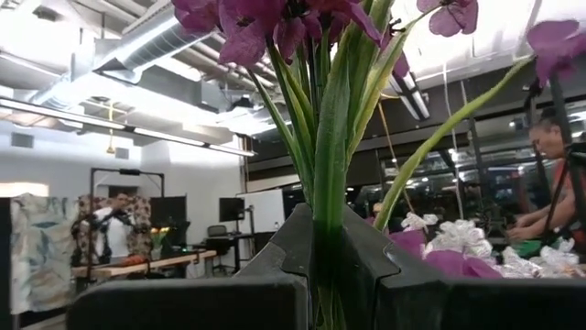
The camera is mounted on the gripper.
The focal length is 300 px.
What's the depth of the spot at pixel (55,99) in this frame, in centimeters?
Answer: Around 329.2 centimeters.
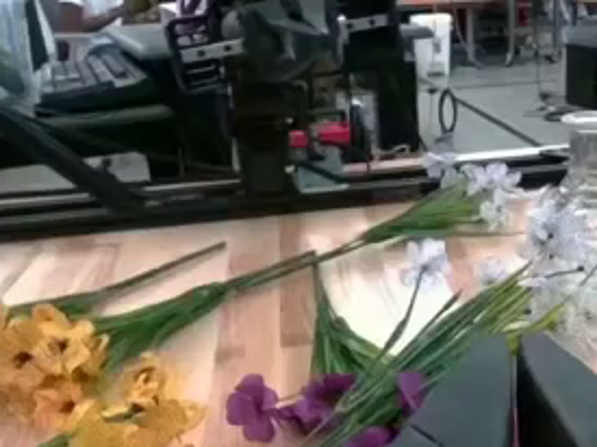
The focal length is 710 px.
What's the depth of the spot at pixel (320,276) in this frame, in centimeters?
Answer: Around 54.9 centimeters.
